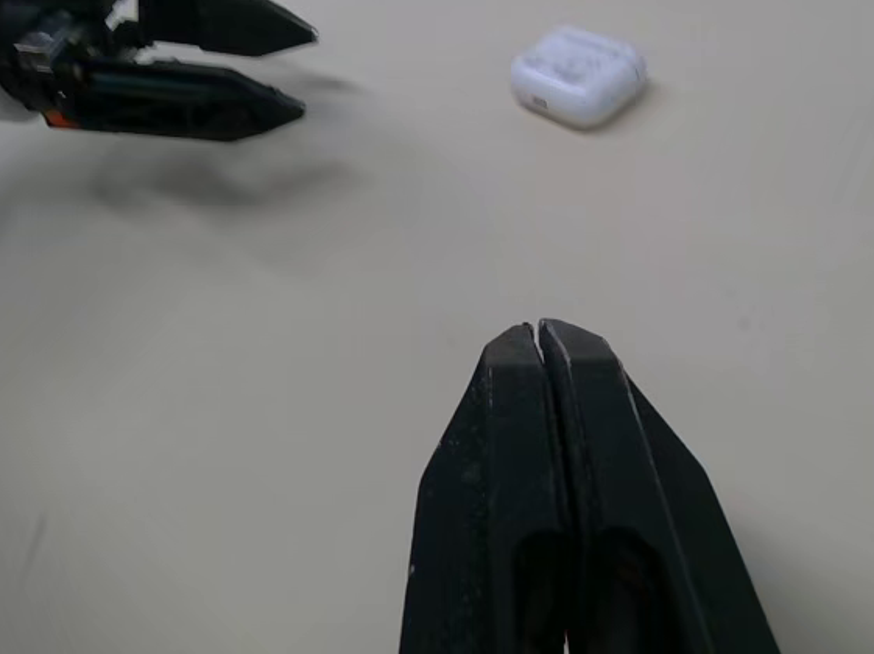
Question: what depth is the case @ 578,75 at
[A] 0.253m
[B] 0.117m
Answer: A

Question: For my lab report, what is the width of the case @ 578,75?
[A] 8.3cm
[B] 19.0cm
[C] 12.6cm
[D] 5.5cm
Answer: D

